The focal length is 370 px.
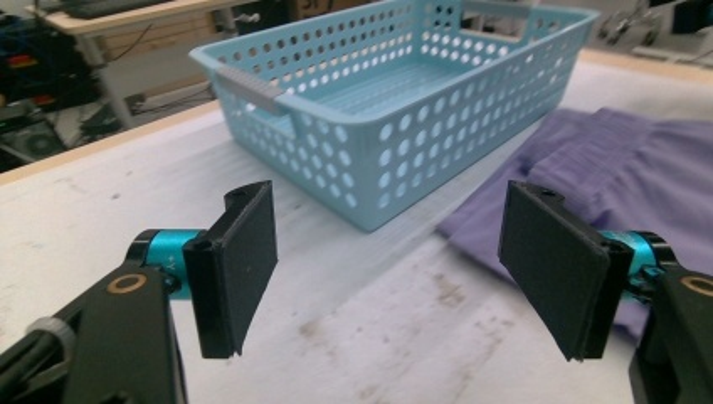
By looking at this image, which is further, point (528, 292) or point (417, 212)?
point (417, 212)

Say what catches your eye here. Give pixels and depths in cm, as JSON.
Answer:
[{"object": "shorts", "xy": [623, 177], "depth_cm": 23.2}]

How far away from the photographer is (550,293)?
0.276 feet

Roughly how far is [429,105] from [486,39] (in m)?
0.248

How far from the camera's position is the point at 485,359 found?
0.166 meters

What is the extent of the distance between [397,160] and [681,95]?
36.1cm

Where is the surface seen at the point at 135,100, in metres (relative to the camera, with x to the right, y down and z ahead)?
(-1.258, -0.579, 2.059)

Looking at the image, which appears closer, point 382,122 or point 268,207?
point 268,207

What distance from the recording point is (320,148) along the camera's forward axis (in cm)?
22.0

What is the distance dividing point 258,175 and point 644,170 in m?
0.273

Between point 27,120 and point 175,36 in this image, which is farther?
point 175,36

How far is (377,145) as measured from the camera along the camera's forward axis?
0.639 feet

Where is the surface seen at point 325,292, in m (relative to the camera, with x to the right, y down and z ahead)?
(-0.017, 0.049, 0.201)

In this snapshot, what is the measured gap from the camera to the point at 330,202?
0.250 meters

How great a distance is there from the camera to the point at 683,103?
35.8 centimetres

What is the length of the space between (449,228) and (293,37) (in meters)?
0.249

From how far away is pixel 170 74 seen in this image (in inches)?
65.02

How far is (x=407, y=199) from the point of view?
24.3 centimetres
